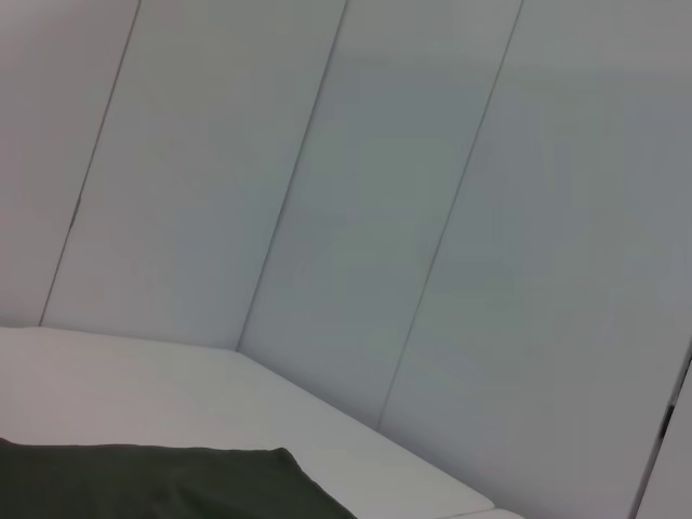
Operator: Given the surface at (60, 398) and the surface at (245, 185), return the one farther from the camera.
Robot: the surface at (245, 185)
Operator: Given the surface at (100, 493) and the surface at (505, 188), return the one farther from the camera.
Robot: the surface at (505, 188)
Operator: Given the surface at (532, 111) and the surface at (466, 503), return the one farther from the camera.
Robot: the surface at (532, 111)
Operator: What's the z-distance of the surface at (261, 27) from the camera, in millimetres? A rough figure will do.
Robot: approx. 1147 mm
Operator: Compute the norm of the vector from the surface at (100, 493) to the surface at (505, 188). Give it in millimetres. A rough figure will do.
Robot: approx. 728 mm
